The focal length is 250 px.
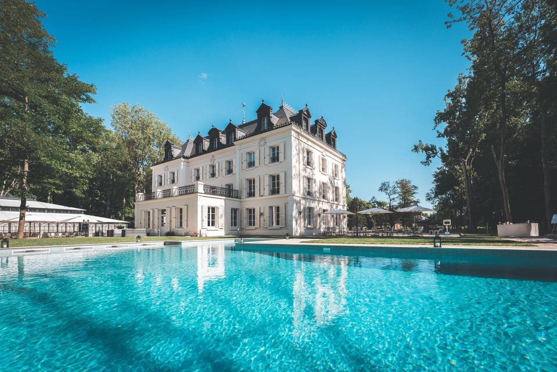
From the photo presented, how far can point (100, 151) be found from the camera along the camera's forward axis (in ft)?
62.8

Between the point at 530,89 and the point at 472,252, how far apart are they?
12.0 meters

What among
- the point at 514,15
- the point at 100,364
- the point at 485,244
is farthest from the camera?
the point at 514,15

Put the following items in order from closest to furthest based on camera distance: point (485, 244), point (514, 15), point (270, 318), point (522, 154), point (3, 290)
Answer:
1. point (270, 318)
2. point (3, 290)
3. point (485, 244)
4. point (514, 15)
5. point (522, 154)

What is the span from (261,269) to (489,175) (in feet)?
96.6

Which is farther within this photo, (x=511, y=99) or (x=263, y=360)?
(x=511, y=99)

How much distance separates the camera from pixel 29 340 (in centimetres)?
310

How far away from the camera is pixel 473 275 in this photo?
6488mm

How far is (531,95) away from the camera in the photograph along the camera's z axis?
14344 millimetres

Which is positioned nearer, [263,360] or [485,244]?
[263,360]

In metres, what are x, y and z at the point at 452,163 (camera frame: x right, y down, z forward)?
(16.91, -2.17, 24.30)

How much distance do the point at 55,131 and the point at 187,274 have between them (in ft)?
51.9

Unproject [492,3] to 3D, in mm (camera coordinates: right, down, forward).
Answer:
(11657, -9890, 13578)

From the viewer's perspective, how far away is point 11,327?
3453mm

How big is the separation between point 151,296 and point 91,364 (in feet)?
8.11

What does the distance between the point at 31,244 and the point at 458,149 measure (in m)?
29.7

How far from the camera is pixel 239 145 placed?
22.5 m

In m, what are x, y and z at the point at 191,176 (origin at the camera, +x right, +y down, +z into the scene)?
(-9.33, -1.03, 26.86)

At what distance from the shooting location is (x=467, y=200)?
21.8m

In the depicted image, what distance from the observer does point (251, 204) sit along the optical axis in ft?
71.5

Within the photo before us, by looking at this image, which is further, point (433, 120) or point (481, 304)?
point (433, 120)

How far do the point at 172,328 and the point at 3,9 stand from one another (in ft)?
67.5

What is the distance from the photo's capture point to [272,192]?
20797 millimetres
